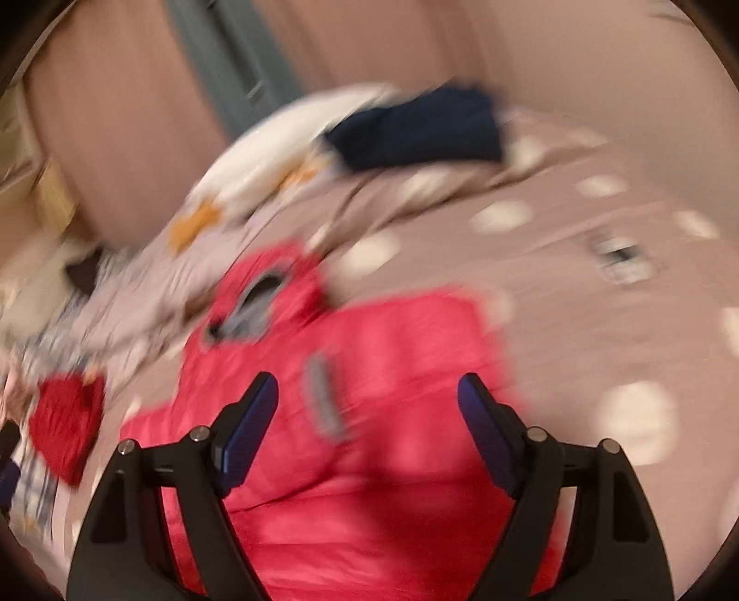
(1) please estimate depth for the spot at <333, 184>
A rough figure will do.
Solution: 42 cm
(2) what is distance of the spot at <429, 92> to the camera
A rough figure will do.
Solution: 38 cm
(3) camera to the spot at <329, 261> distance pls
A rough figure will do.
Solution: 41 cm
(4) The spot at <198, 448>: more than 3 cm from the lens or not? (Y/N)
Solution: Y
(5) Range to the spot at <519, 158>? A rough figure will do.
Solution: 36 cm
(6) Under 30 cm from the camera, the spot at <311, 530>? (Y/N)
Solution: Y
